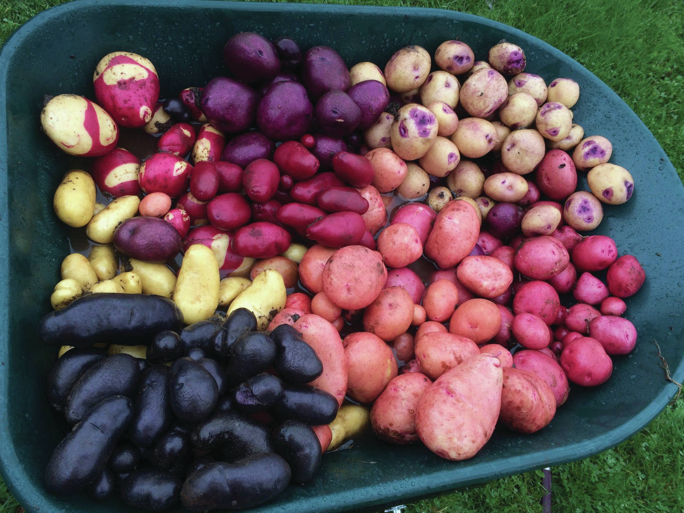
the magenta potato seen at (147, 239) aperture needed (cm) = 5.1
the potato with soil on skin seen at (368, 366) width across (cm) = 5.7
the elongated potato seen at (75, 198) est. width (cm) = 4.9
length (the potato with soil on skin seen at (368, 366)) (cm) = 8.2
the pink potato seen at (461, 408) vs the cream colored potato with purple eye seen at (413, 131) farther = cream colored potato with purple eye
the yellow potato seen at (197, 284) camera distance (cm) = 66.2
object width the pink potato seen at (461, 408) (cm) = 7.8
